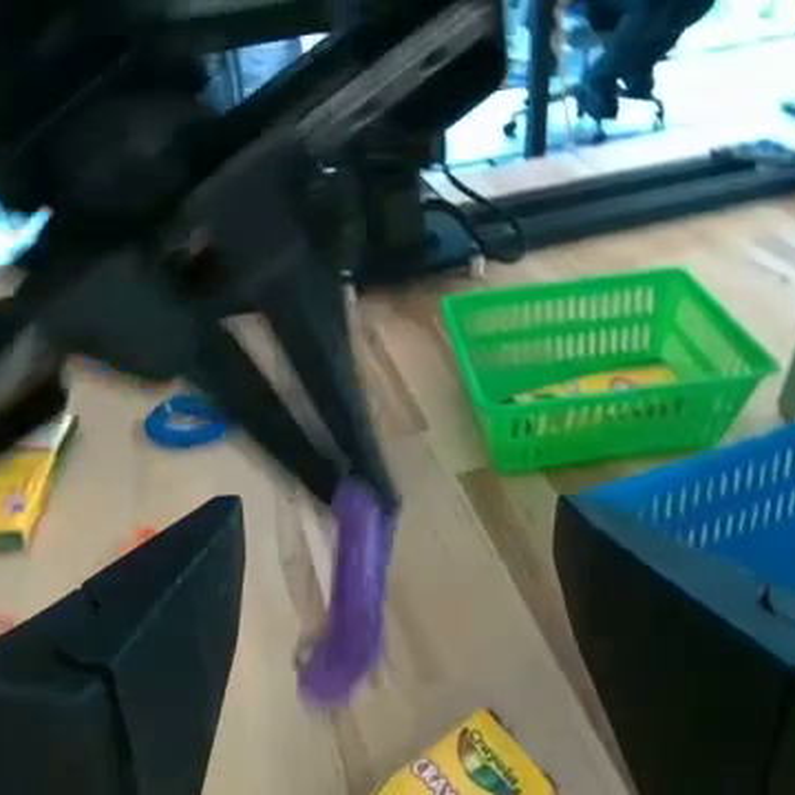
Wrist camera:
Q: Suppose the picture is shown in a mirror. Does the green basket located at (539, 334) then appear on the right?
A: no
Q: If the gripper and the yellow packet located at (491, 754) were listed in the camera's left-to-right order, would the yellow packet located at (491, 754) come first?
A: no
